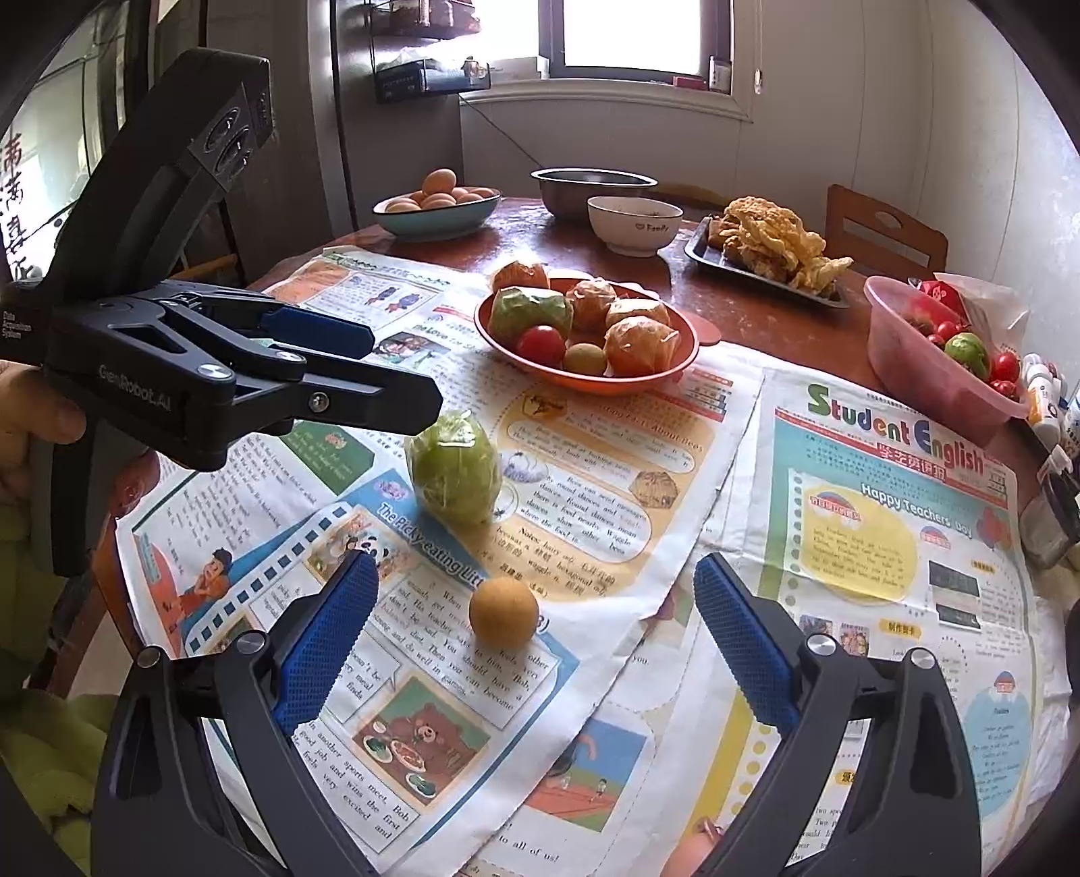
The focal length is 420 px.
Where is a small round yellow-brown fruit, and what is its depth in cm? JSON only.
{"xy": [503, 612], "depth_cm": 13.4}
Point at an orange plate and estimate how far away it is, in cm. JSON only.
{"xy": [635, 388], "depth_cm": 22.3}
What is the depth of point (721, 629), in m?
0.093
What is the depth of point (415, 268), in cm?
40.4
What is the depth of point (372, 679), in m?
0.132
